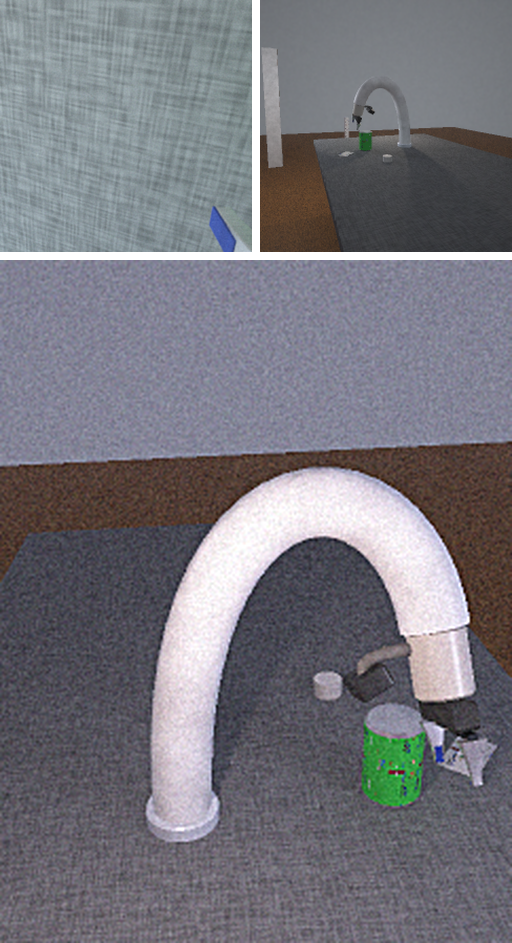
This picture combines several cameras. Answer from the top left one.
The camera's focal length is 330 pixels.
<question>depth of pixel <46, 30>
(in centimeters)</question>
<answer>around 23 centimeters</answer>
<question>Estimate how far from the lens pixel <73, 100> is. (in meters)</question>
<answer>around 0.25 meters</answer>
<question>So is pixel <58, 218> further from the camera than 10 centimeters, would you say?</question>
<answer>yes</answer>
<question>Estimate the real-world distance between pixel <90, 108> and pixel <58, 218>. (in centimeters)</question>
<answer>around 12 centimeters</answer>
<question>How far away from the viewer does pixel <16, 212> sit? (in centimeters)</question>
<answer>around 32 centimeters</answer>
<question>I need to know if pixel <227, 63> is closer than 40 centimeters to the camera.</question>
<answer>yes</answer>
